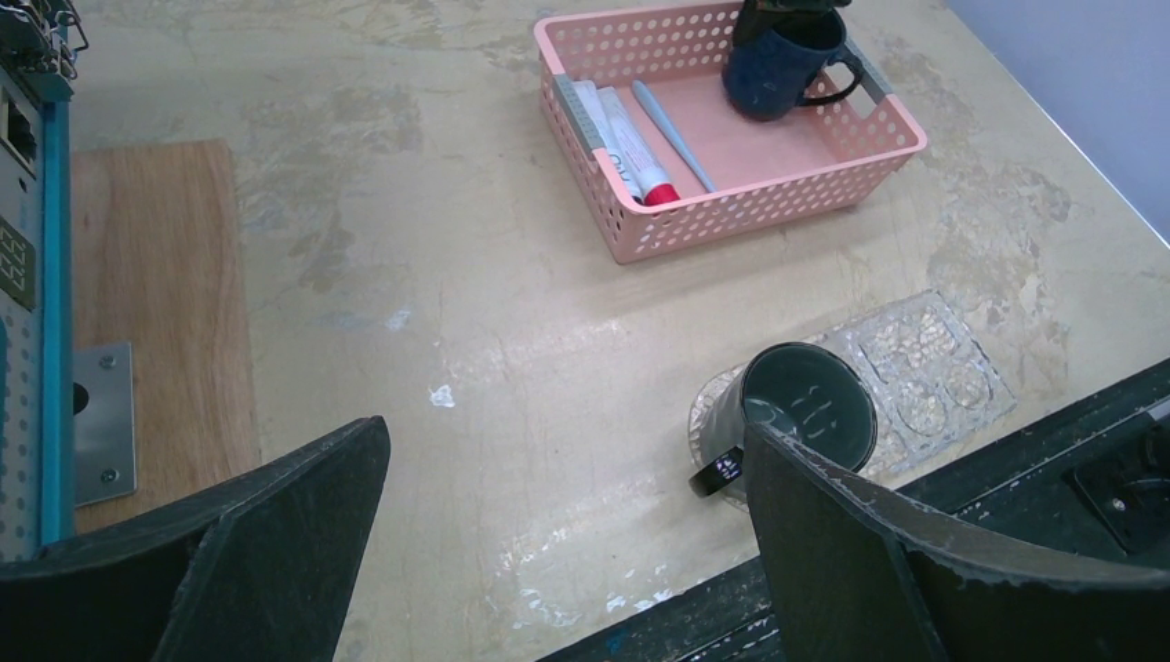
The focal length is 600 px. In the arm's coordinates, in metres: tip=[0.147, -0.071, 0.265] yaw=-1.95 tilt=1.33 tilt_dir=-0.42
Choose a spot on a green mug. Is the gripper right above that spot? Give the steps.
Green mug: pixel (807, 407)
Spot straight below the gripper: (513, 564)
Offset right in the picture ≈ 0.194 m
Offset up in the picture ≈ 0.100 m
Picture right, in the arm's axes = (cos(yaw), sin(yaw)) = (cos(-1.95), sin(-1.95)) = (-0.370, -0.929)
Picture up, in the arm's axes = (-sin(yaw), cos(yaw)) = (0.929, -0.370)
Move = offset right × picture right + offset up × picture up = 0.194 × (-0.370, -0.929) + 0.100 × (0.929, -0.370) = (0.021, -0.217) m
New position = tip + move = (0.147, -0.071) + (0.021, -0.217) = (0.168, -0.288) m
Length of the move = √(0.021² + (-0.217)²) = 0.218 m
Lined up (within 0.02 m)? 0.218 ≥ 0.02, so no
